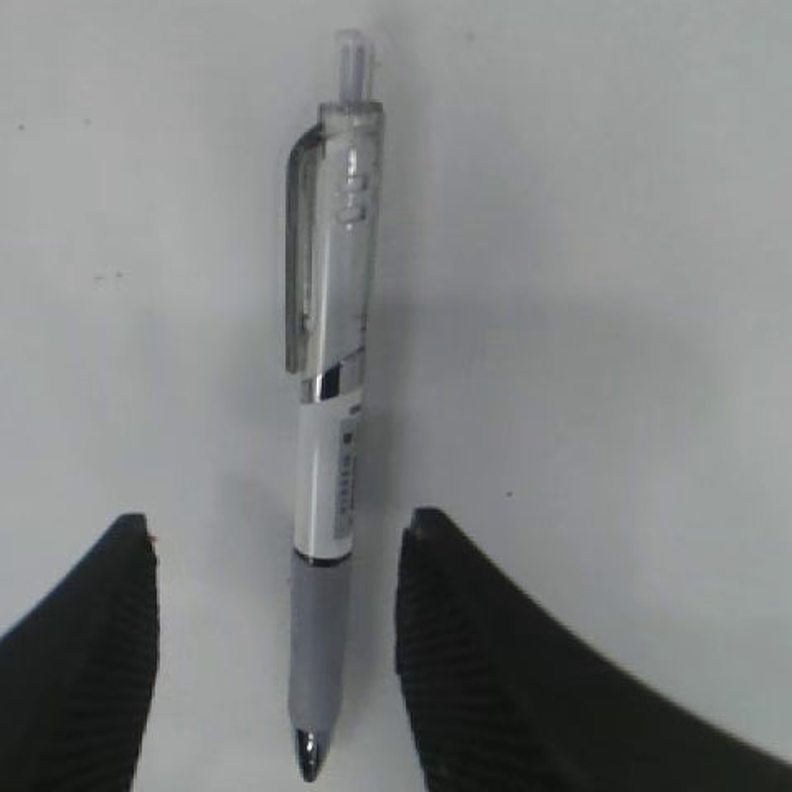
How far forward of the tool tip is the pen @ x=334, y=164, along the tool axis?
I'd say 38 millimeters.

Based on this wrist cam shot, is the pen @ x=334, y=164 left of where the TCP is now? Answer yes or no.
no

